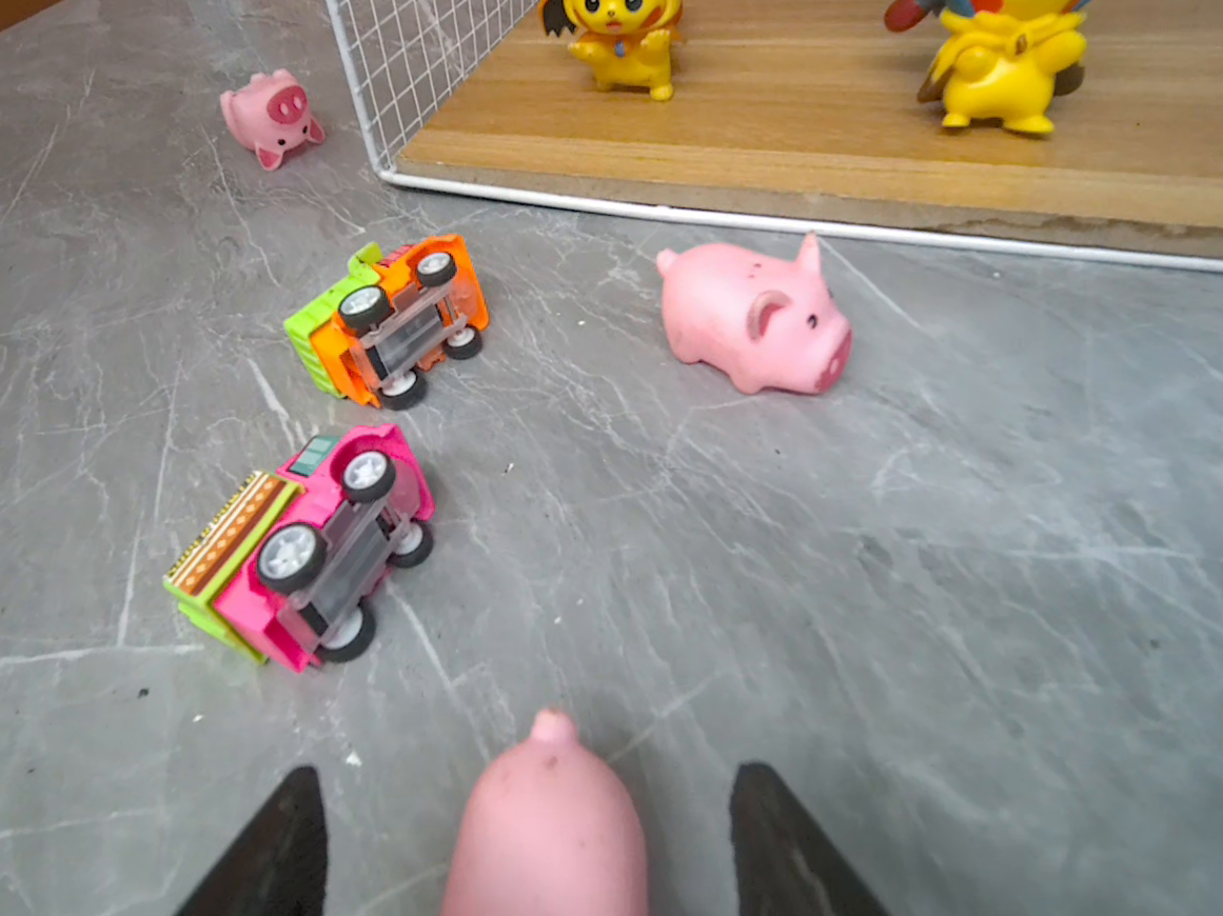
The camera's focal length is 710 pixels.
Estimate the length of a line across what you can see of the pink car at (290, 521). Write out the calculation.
Real size ≈ 3.4 cm
Opposite edges: (244, 482), (373, 591)
Size in the image = sqrt((373 - 244)^2 + (591 - 482)^2) = 169 px
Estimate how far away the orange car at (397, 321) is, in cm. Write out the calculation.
Real size ≈ 3.6 cm
Opposite edges: (349, 263), (433, 365)
Size in the image = sqrt((433 - 349)^2 + (365 - 263)^2) = 132 px
Depth = focal length * real size / size in the image = 710 * 3.6 / 132 = 19.4 cm
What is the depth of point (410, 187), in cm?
27.6
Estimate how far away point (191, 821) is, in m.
0.133
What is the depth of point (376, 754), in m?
0.136
